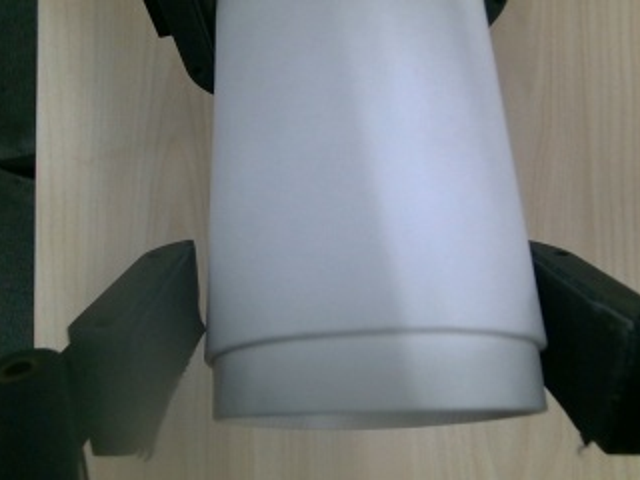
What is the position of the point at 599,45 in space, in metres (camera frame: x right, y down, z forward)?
(0.154, -0.108, 0.240)

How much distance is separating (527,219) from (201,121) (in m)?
0.18

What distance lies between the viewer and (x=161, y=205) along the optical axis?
222mm

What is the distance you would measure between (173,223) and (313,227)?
17.0 cm

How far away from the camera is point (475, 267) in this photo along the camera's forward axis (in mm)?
70

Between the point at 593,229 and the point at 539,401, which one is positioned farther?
the point at 593,229

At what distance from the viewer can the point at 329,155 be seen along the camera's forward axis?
0.07 meters

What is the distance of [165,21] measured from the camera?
112mm

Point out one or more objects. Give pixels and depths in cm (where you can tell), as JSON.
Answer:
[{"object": "stepped band", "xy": [375, 373]}, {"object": "cup", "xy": [371, 191], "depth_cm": 6.9}]

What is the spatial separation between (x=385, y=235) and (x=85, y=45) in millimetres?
229

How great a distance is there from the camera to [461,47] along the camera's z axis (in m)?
0.08

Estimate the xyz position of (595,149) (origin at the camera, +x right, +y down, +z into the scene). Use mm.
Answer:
(149, -50, 237)

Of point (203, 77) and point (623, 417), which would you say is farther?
point (203, 77)

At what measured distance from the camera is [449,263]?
2.70 inches

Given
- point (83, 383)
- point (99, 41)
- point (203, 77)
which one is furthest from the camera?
point (99, 41)

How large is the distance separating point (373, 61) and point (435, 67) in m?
0.01

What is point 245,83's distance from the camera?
79 millimetres

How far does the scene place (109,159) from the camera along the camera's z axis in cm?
22.1
